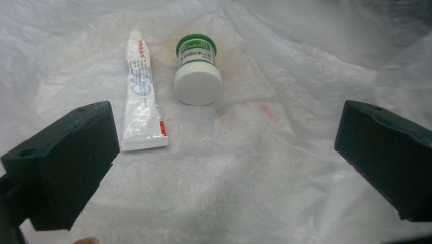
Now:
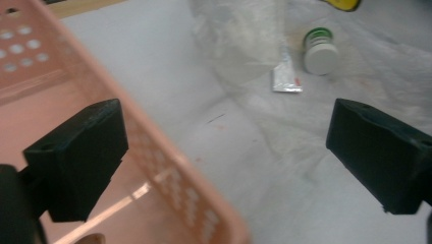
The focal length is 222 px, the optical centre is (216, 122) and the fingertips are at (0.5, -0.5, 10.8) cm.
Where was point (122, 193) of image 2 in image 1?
out of view
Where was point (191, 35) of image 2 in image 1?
out of view
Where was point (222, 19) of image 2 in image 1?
out of view
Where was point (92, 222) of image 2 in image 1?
out of view
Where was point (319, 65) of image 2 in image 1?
[197, 93]
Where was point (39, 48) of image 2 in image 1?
out of view
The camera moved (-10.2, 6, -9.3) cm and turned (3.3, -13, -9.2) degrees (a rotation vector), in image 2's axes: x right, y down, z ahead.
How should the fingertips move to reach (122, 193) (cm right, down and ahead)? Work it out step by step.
Same point in image 1: out of view, so can't triangulate
Depth by eye ≈ 17.9 cm
Right of the camera = (x − centre x) × depth ÷ focal length = (122 − 216) × 17.9 ÷ 222 = -7.6 cm
Down from the camera = (y − centre y) × depth ÷ focal length = (193 − 122) × 17.9 ÷ 222 = 5.7 cm
Offset = (right, down, depth) − fingertips = (-7.6, 5.7, 17.9) − (0.5, -0.5, 10.8) = (-8.1, 6.2, 7.1) cm
Between the fingers? no
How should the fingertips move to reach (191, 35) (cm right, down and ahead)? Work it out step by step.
Same point in image 1: out of view, so can't triangulate
Depth by eye ≈ 32.7 cm
Right of the camera ≈ -3.7 cm
Down from the camera ≈ -13.0 cm
Offset = (right, down, depth) − fingertips = (-3.7, -13.0, 32.7) − (0.5, -0.5, 10.8) = (-4.2, -12.5, 21.9) cm
Between the fingers? no
